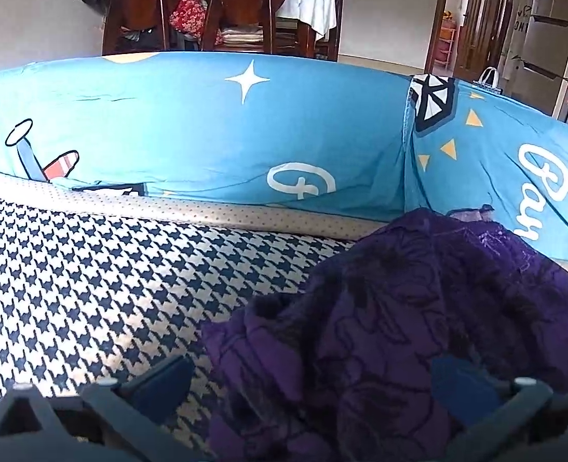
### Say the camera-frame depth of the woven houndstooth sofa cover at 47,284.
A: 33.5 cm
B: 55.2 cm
A

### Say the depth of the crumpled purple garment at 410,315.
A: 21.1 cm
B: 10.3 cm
A

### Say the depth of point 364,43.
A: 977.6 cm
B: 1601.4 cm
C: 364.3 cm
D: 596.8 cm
C

